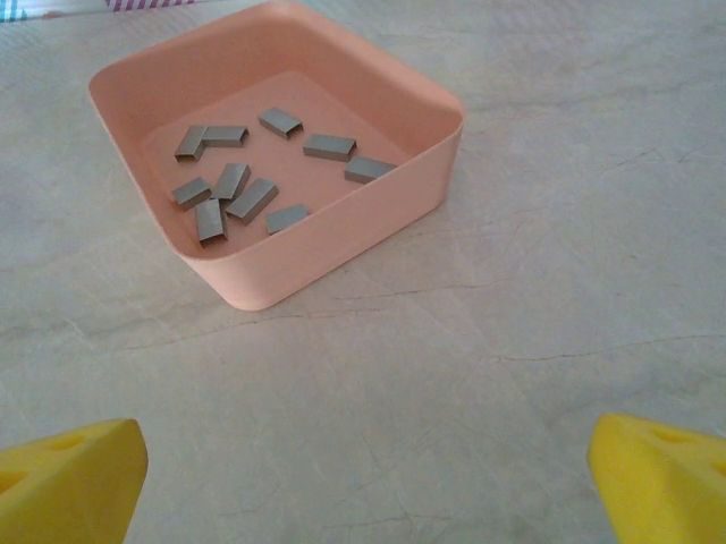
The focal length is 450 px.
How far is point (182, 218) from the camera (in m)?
0.23
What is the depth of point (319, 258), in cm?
18.0
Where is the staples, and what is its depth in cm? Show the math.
Location: (252, 201)
Endpoints: (235, 217), (271, 181)
Size in the image = √((271 - 235)² + (217 - 181)²) = 51 px
Actual size ≈ 2.7 cm
Distance = focal length × actual size / size in the image = 450 × 2.7 / 51 = 23.8 cm
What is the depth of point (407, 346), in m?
0.17
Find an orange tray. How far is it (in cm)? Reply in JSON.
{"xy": [329, 244], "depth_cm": 17.5}
